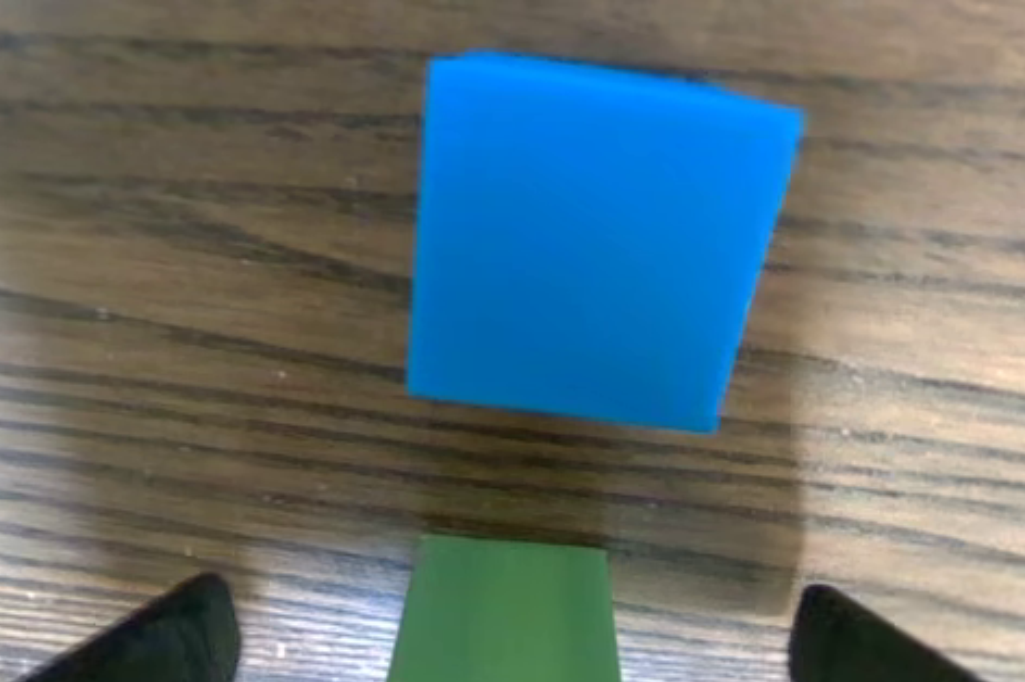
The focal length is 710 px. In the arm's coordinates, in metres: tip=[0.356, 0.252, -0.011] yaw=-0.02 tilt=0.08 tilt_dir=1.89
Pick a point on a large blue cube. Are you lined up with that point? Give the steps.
Large blue cube: pixel (602, 240)
Spot straight below the gripper: (511, 616)
Error right in the picture ≈ 0.007 m
Error up in the picture ≈ 0.058 m
Picture right, in the arm's axes = (cos(yaw), sin(yaw)) = (cos(-0.02), sin(-0.02)) = (1.000, -0.020)
Picture up, in the arm's axes = (-sin(yaw), cos(yaw)) = (0.020, 1.000)
Move = error right × picture right + error up × picture up = 0.007 × (1.000, -0.020) + 0.058 × (0.020, 1.000) = (0.008, 0.058) m
New position = tip + move = (0.356, 0.252) + (0.008, 0.058) = (0.364, 0.310) m
Length of the move = √(0.008² + 0.058²) = 0.059 m
Lined up (within 0.02 m)? 0.059 ≥ 0.02, so no
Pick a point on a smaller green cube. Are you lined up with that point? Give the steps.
Smaller green cube: pixel (507, 650)
Spot straight below the gripper: (511, 616)
Error right in the picture ≈ 0.000 m
Error up in the picture ≈ 0.009 m (as if seen from straight overhead; perspective puts the point's pixel below the landing spot)
Picture right, in the arm's axes = (cos(yaw), sin(yaw)) = (cos(-0.02), sin(-0.02)) = (1.000, -0.020)
Picture up, in the arm's axes = (-sin(yaw), cos(yaw)) = (0.020, 1.000)
Move = error right × picture right + error up × picture up = 0.000 × (1.000, -0.020) + 0.009 × (0.020, 1.000) = (0.000, 0.009) m
New position = tip + move = (0.356, 0.252) + (0.000, 0.009) = (0.356, 0.261) m
Length of the move = √(0.000² + 0.009²) = 0.009 m
Lined up (within 0.02 m)? 0.009 < 0.02, so yes
